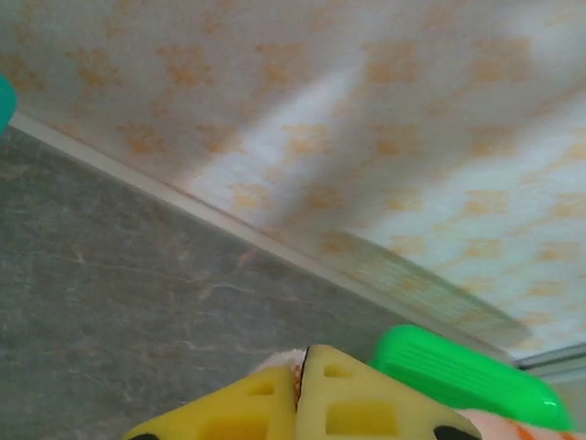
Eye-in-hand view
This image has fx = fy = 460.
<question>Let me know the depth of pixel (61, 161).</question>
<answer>The depth is 19.2 in.</answer>
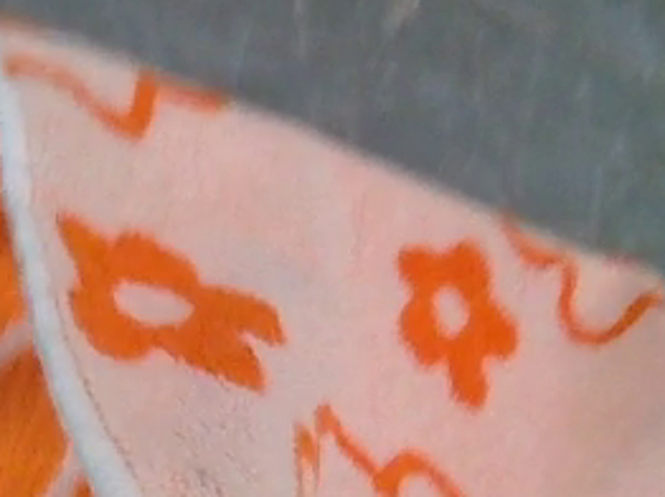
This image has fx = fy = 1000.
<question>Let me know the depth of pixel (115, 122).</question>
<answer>The depth is 9.4 in.</answer>
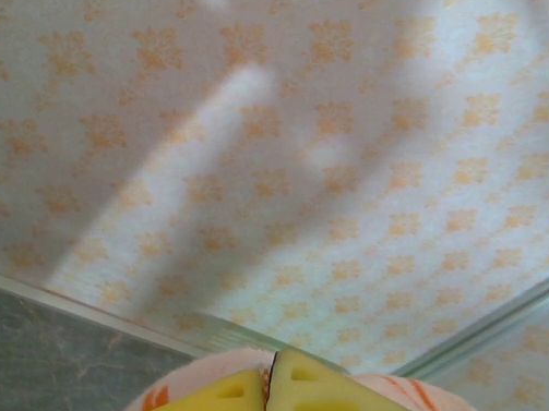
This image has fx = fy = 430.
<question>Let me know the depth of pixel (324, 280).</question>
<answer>The depth is 28.4 in.</answer>
